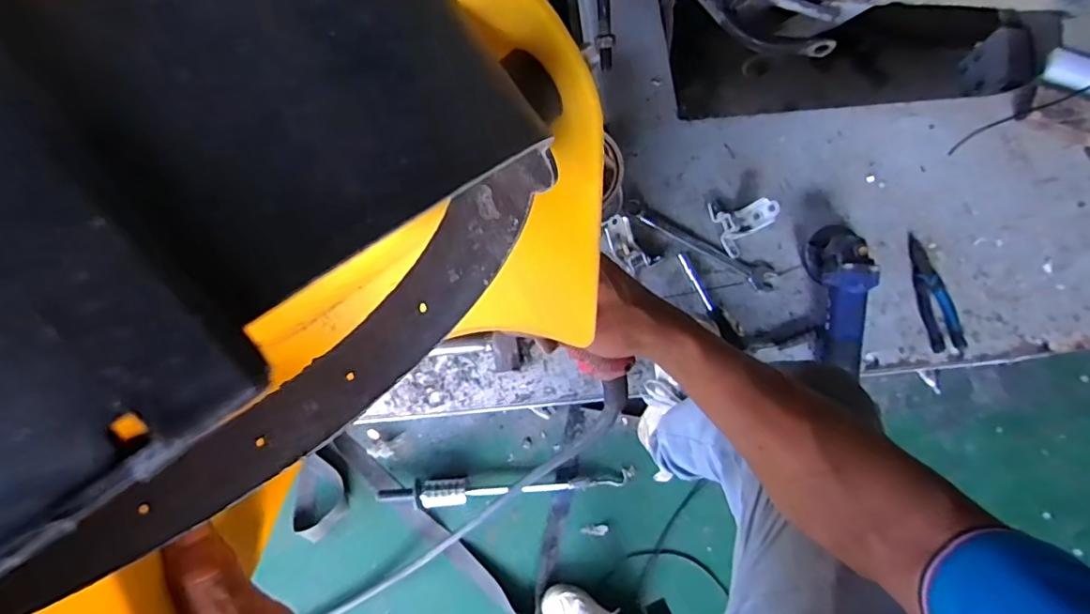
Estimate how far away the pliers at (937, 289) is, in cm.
90.5
